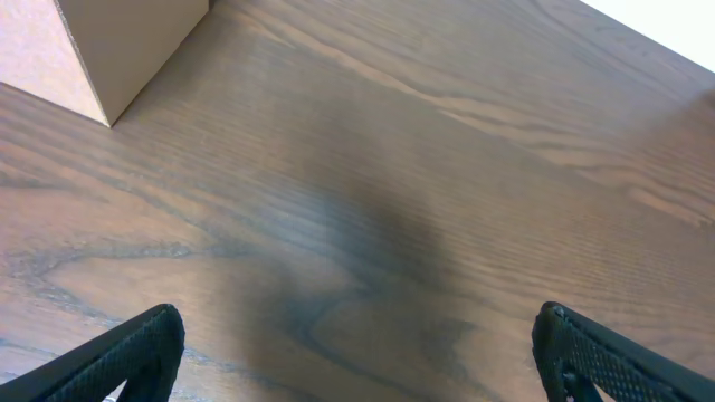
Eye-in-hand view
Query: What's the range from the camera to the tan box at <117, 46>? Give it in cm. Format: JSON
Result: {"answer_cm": 20.1}
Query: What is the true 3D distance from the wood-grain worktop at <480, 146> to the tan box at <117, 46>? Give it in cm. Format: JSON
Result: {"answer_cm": 28.3}
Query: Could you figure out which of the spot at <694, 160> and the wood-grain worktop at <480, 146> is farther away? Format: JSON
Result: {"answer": "spot at <694, 160>"}
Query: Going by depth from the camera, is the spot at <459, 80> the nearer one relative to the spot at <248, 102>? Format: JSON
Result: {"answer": false}
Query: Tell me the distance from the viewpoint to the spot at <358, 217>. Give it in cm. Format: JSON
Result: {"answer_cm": 26.0}
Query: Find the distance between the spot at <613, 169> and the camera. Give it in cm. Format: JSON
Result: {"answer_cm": 38.6}
